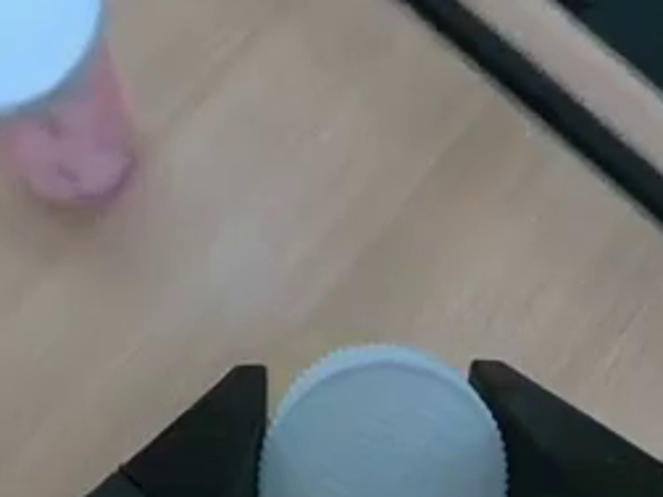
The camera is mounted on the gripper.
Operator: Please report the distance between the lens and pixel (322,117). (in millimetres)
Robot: 160 millimetres.
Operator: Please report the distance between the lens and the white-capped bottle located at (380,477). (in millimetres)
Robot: 88 millimetres.
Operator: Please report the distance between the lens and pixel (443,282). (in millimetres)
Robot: 158 millimetres.
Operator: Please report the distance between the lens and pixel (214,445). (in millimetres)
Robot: 82 millimetres.
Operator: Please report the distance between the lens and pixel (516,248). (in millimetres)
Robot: 160 millimetres.
